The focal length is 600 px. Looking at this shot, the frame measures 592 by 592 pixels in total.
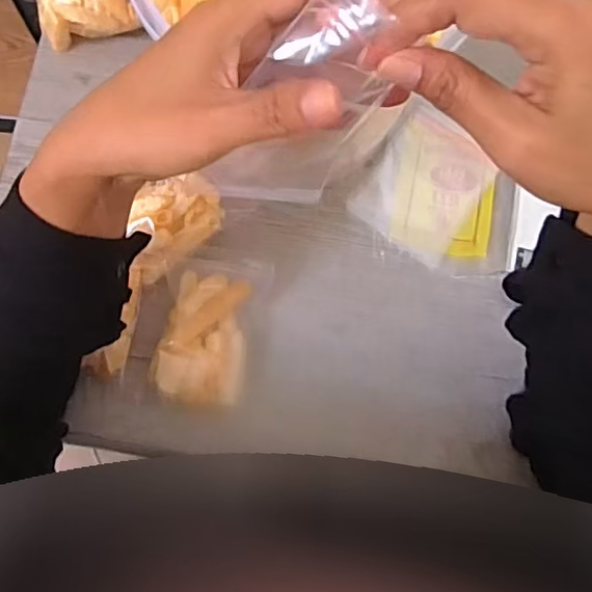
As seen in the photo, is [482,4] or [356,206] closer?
[482,4]

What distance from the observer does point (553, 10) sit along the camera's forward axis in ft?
0.636

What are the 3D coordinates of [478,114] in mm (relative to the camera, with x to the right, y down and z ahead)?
(65, -66, 219)

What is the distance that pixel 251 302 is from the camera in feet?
1.495

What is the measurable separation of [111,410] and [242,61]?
0.938ft

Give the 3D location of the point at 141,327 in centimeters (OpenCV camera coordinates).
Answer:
(-11.8, 2.2, 45.1)

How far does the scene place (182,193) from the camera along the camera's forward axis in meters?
0.443

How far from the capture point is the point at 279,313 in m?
0.462

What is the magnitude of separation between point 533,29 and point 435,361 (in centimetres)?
30.6

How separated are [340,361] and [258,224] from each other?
12.2 centimetres

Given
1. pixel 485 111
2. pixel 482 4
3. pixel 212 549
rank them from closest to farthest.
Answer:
1. pixel 482 4
2. pixel 485 111
3. pixel 212 549

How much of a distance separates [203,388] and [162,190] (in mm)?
148

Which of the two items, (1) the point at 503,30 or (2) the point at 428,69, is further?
(2) the point at 428,69

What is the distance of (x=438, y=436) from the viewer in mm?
459

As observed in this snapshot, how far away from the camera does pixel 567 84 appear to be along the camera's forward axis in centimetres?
20.2

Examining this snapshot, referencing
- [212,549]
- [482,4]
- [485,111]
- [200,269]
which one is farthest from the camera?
[200,269]

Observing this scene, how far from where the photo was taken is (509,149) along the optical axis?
22.1 cm

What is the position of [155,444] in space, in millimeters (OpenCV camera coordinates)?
(-102, 103, 435)

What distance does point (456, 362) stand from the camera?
471 millimetres

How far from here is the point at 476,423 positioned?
45.9cm

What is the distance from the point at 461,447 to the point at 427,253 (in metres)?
0.141

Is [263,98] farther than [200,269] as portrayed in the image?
No

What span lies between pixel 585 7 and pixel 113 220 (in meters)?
0.221
